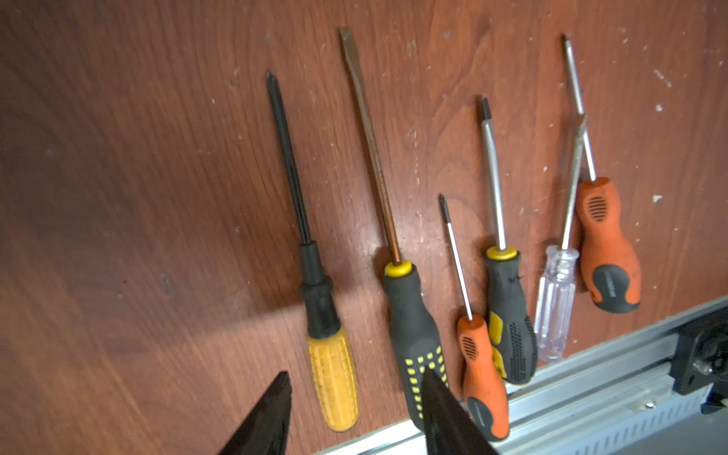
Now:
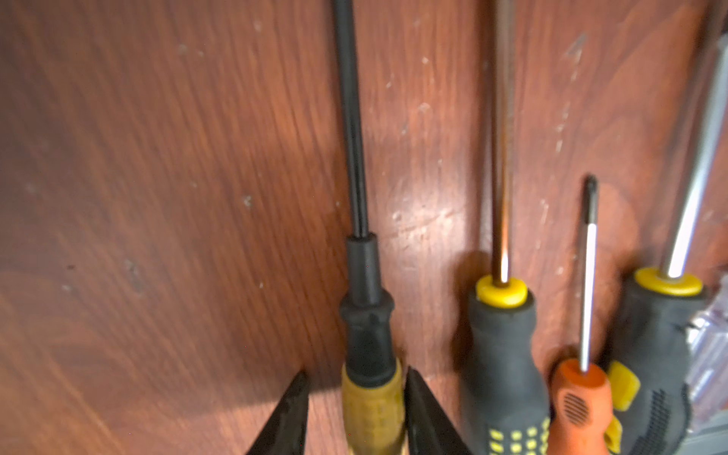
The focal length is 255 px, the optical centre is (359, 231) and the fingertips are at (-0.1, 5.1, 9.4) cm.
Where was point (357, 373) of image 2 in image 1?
[313, 330]
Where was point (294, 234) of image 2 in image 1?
[267, 247]
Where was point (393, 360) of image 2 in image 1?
[337, 319]
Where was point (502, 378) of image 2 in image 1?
[405, 322]
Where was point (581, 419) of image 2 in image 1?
[473, 353]
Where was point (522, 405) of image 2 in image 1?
[420, 337]
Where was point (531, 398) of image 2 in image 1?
[425, 332]
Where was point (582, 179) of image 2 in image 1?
[437, 197]
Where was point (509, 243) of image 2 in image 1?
[396, 239]
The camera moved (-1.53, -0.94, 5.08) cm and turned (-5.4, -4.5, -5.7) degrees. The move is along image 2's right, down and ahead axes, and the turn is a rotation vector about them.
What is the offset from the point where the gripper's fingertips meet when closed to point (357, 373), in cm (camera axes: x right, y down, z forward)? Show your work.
Match in image 1: (313, 330)
Lens distortion: small
With the camera's turn undone = (313, 330) rotated by (5.4, 4.5, 5.7) degrees = (326, 298)
Shift in y = 298 − 373 = -75 px
Pixels from centre = 298 − 231 = 67 px
Depth = (focal length × move down − pixels from centre × move ahead) / shift = (255 × (-0.94) − 67 × 5.08) / (-75) = (-239.7 − 340.36) / (-75) = -580.06 / (-75) = 7.7 cm
Right of the camera ≈ -0.1 cm
Down from the camera ≈ 4.0 cm
Offset = (right, down, depth) − fingertips = (-0.1, 4.0, 7.7) − (-0.1, 5.1, 9.4) = (0.0, -1.1, -1.7) cm
If I closed now, would that point be between the fingertips? maybe
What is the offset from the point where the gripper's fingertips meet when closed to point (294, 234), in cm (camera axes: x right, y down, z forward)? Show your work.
Match in image 1: (267, 247)
Lens distortion: small, but non-square pixels can throw off triangulation
Depth ≈ 7.5 cm
Right of the camera = (x − centre x) × depth / focal length = (294 − 359) × 7.5 / 255 = -1.9 cm
Down from the camera = (y − centre y) × depth / focal length = (234 − 231) × 7.5 / 255 = 0.1 cm
Offset = (right, down, depth) − fingertips = (-1.9, 0.1, 7.5) − (-0.1, 5.1, 9.4) = (-1.8, -5.0, -1.9) cm
If I closed now, would that point be between the fingertips? no
